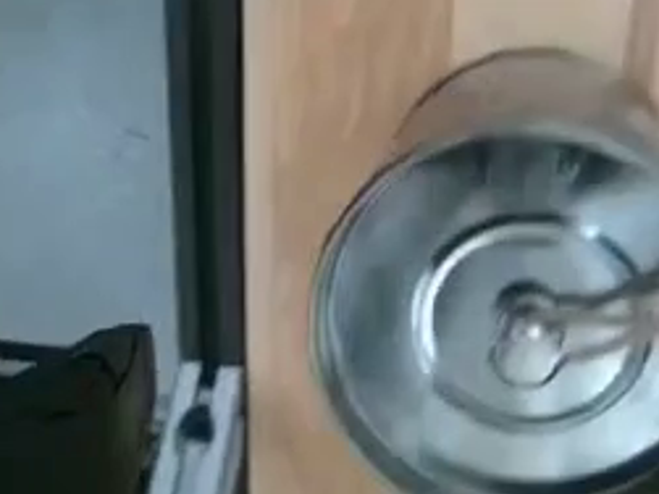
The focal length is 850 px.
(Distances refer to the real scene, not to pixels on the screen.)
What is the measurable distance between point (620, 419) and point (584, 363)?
0.039 feet

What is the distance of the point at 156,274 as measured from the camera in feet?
2.882

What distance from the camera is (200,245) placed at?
0.789 ft

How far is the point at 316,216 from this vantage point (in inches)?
9.06

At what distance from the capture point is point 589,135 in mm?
125

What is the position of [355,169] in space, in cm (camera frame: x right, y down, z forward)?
(0.7, -2.0, 22.3)

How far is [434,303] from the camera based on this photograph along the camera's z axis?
139 mm

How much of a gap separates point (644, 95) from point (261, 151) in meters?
0.099

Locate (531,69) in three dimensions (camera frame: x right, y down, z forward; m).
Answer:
(0.048, -0.042, 0.195)

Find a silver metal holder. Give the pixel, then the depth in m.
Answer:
(536, 324), 0.133 m

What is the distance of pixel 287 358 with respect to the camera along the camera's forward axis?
0.245 meters

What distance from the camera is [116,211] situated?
0.871 m

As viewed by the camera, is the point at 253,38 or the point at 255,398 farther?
the point at 255,398

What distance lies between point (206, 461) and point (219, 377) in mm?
24

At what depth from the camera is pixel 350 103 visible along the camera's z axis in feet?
0.715

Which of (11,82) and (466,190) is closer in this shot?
(466,190)

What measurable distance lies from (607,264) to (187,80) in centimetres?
13.2

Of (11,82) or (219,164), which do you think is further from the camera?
(11,82)
